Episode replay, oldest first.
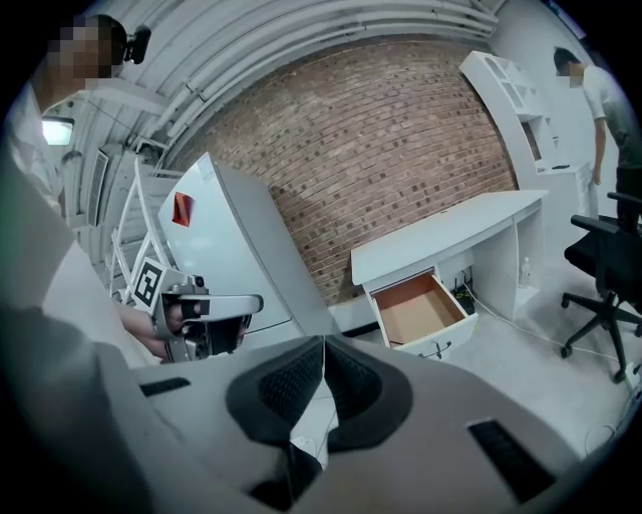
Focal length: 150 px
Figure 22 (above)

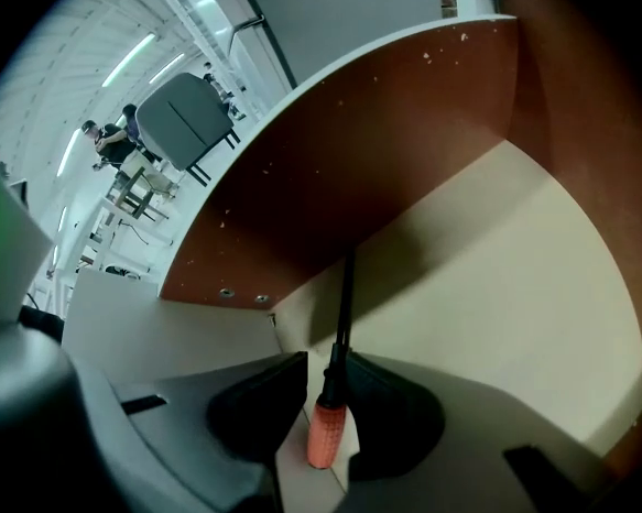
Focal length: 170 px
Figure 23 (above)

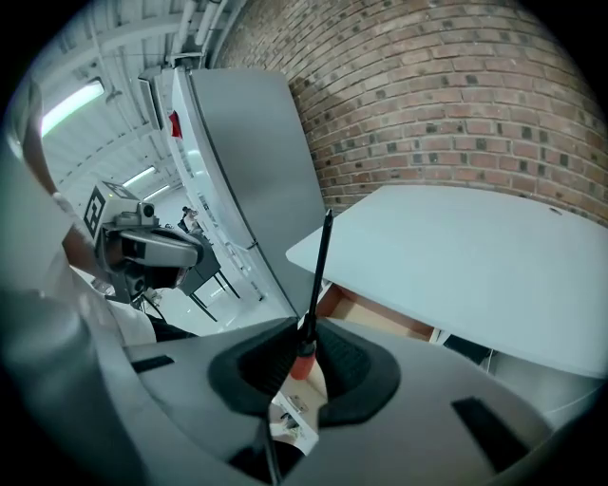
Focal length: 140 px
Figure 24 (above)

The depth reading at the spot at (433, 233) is 23.9 centimeters.
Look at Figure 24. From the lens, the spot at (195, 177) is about 69.3 centimeters away.
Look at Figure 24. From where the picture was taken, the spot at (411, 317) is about 14.0 centimeters away.
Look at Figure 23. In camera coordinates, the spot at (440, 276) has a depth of 9.0 centimeters.
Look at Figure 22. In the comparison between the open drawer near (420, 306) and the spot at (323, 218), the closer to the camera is the open drawer near (420, 306).
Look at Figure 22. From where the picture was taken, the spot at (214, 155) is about 106.7 centimeters away.
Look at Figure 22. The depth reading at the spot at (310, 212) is 111.4 centimeters.
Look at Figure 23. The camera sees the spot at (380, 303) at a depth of 10.6 centimeters.
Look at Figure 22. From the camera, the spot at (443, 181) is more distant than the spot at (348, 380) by 83.1 centimeters.
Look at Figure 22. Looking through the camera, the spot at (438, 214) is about 94.5 centimeters away.
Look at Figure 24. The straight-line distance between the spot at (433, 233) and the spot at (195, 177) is 111.2 centimeters.
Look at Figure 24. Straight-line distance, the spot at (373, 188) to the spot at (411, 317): 69.2 centimeters.
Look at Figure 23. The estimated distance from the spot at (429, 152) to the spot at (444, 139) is 1.3 centimeters.
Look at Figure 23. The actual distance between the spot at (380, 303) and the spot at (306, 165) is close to 9.3 centimeters.
